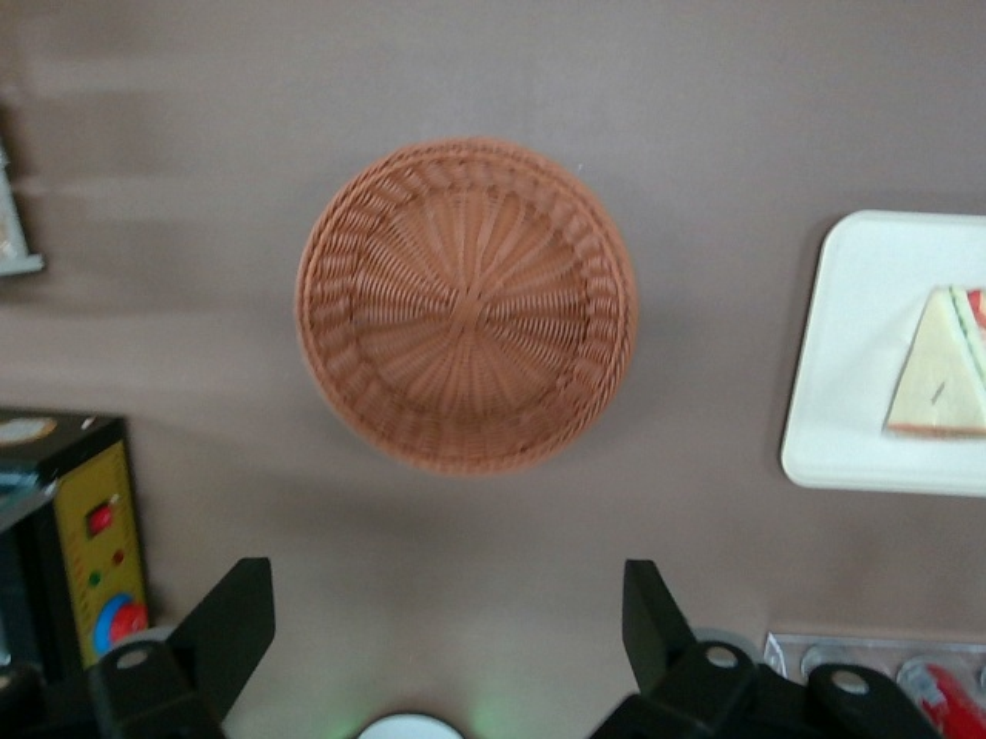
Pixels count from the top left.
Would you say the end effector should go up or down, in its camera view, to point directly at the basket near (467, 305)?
up
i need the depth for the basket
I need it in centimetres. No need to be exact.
55
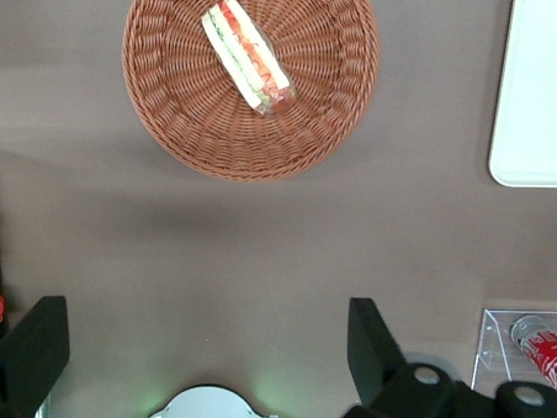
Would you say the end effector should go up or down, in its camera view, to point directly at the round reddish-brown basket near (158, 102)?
up
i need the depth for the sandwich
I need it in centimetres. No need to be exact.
50
